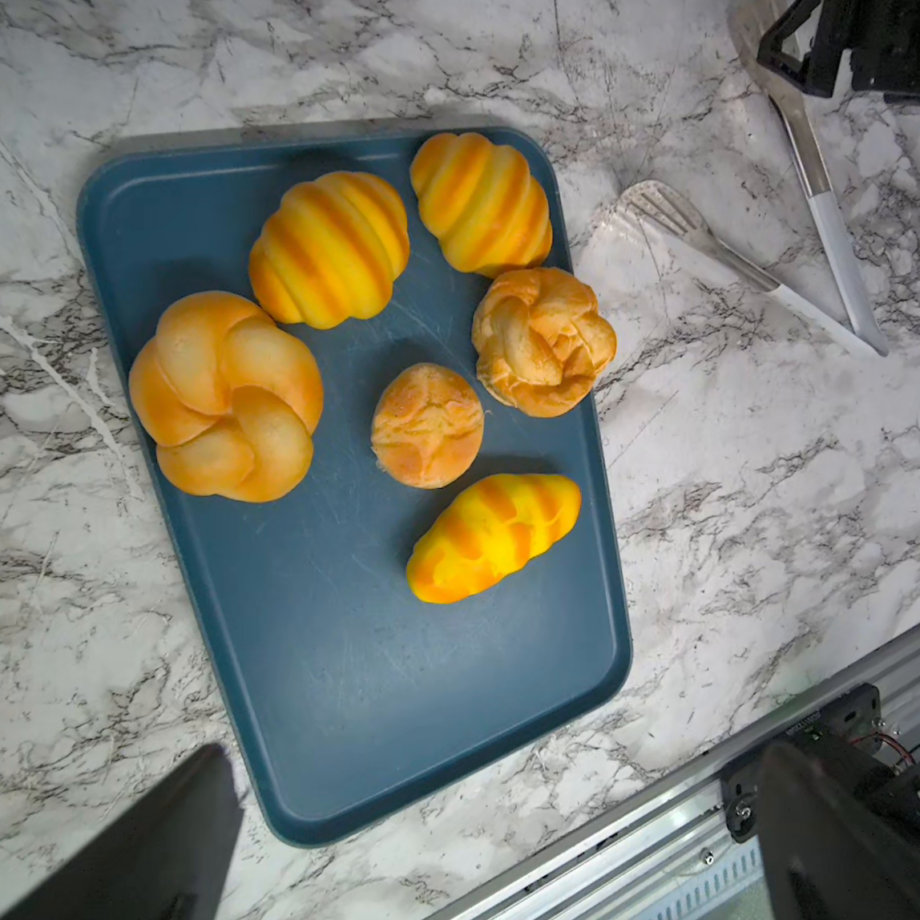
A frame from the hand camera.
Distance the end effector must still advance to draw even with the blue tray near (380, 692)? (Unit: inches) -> That'd be 7.3 inches.
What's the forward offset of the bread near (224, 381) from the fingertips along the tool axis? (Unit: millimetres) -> It's 184 millimetres.
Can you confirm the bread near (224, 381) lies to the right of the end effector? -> no
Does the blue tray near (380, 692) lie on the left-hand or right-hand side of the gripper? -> Left.
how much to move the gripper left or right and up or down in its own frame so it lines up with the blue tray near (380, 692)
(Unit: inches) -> You'd move 2.6 inches to the left and 7.4 inches down.
